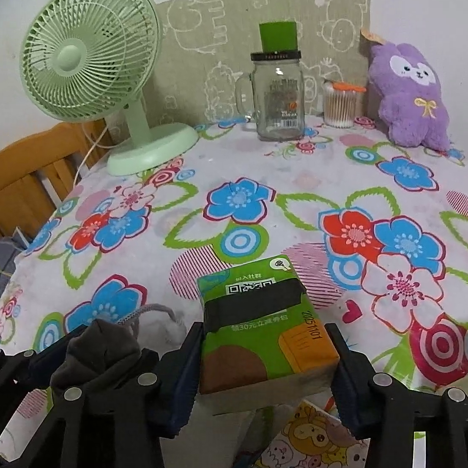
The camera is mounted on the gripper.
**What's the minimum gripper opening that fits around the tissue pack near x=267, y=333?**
Around 0.047 metres

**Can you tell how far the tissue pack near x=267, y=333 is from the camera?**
Around 0.096 metres

